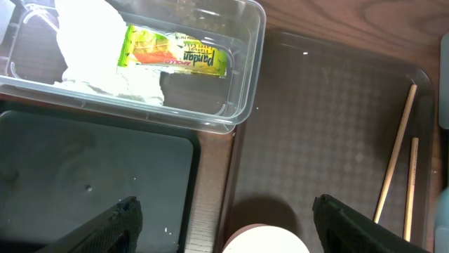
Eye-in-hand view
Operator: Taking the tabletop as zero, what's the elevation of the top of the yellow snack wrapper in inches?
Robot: About 1.6 in.
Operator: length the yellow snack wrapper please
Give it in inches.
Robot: About 5.3 in.
